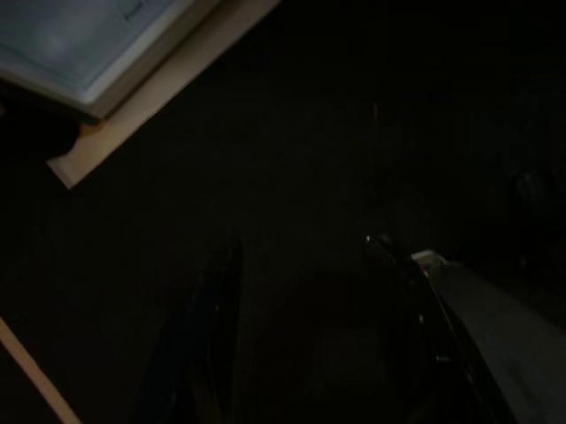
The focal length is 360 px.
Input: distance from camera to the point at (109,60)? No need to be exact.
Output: 53 cm.
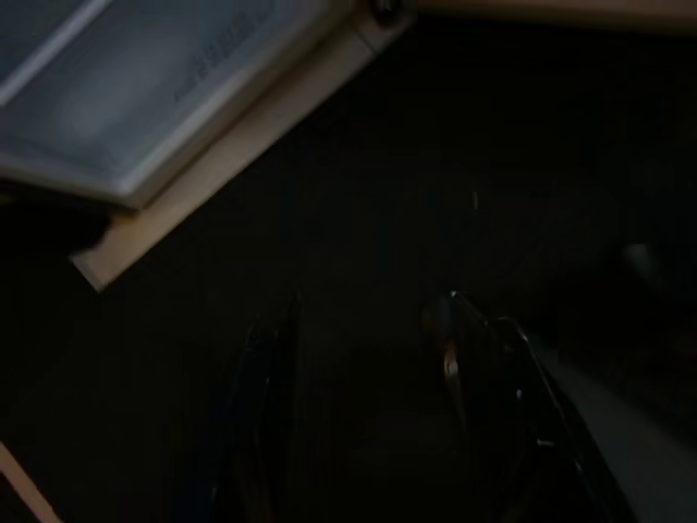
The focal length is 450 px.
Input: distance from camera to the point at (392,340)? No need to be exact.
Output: 59 cm.
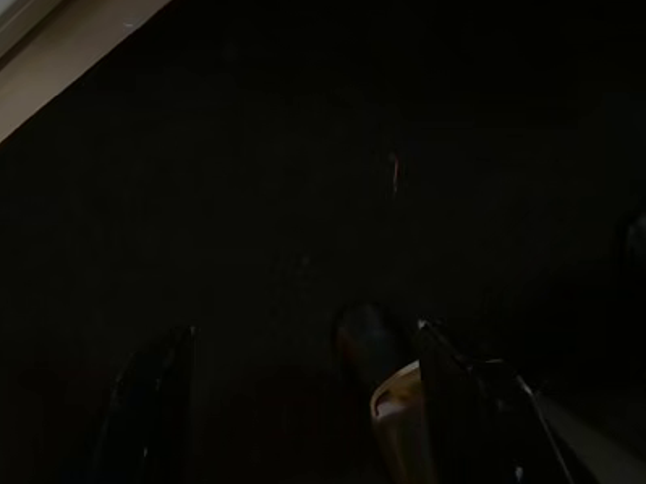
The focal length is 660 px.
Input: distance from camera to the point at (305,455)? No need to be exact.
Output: 60 cm.
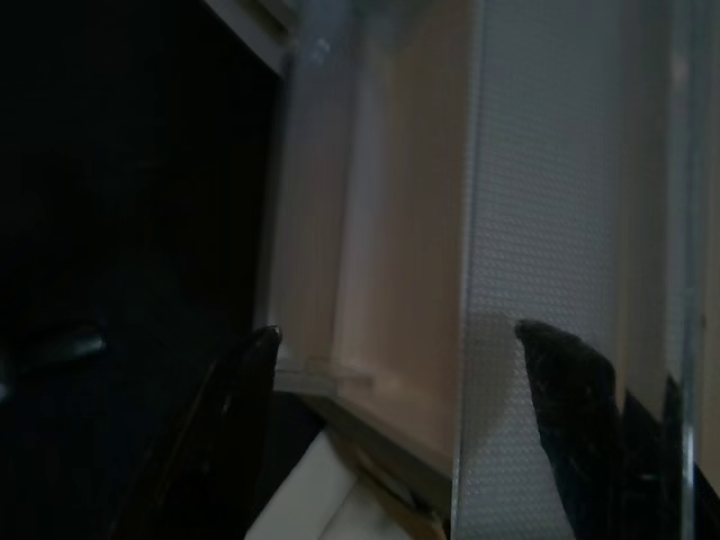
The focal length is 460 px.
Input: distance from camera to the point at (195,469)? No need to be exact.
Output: 7 cm.
